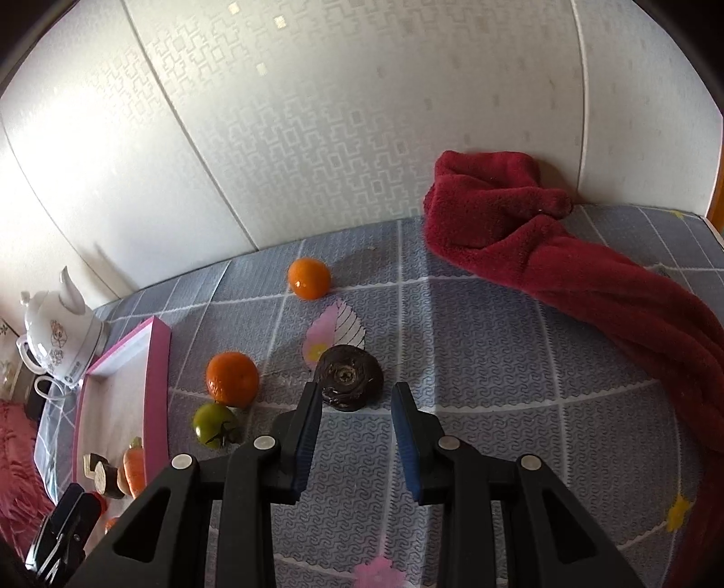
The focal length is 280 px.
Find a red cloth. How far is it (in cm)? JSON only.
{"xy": [491, 219], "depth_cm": 15.4}
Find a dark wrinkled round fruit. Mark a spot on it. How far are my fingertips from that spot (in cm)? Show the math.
Where the fingertips would meet: pixel (358, 392), depth ≈ 12.9 cm
Dark wrinkled round fruit: pixel (350, 378), depth ≈ 15.8 cm
Forward = object depth − fingertip depth = 15.8 − 12.9 = 2.9 cm
Right of the fingertips ≈ -0.4 cm
Down from the fingertips ≈ 0.0 cm
Distance = √(forward² + right² + down²) = √(2.9² + (-0.4)² + 0.0²) = 2.9 cm
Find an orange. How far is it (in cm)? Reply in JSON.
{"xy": [232, 376], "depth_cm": 17.3}
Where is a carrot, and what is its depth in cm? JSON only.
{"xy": [134, 452], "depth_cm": 15.6}
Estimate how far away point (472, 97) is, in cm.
16.5
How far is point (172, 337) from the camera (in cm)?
26.9
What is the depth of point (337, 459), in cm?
15.0
